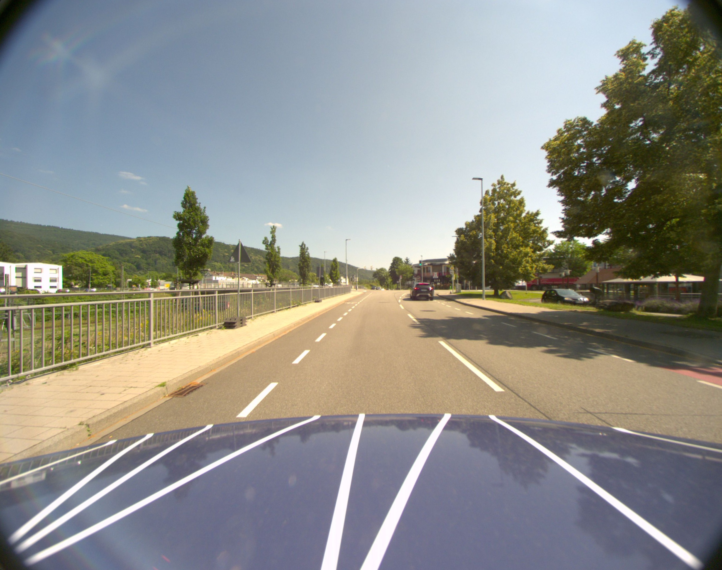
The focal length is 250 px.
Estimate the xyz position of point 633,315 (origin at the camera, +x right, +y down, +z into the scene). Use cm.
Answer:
(1230, 126, 1152)

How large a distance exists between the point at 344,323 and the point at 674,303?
19313 mm

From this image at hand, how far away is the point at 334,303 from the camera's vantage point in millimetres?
20446

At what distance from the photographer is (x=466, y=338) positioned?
7363 millimetres

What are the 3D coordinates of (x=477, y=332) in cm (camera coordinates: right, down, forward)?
(383, 149, 847)

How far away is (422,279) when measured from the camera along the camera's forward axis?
77.1m

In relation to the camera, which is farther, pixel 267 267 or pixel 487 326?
pixel 267 267

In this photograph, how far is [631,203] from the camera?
8.25 m

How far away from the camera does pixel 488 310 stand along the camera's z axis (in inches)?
577

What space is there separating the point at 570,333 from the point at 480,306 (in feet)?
27.2

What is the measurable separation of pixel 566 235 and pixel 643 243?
2.20m

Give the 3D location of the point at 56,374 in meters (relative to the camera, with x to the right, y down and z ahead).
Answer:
(-5.05, 1.42, 4.19)

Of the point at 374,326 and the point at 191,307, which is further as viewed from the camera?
the point at 374,326

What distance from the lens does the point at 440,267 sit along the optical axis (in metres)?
71.9

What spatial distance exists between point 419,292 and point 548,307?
10.0 meters

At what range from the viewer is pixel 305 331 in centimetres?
940

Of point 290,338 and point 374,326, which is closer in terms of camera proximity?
point 290,338

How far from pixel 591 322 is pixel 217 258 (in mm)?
14543

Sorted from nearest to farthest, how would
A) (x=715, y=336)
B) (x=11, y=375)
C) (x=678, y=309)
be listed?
1. (x=11, y=375)
2. (x=715, y=336)
3. (x=678, y=309)

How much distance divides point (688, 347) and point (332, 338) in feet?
28.7

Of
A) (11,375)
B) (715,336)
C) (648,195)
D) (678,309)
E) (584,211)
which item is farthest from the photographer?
(678,309)

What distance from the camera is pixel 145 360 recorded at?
5.36 meters

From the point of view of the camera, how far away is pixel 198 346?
6.60 metres
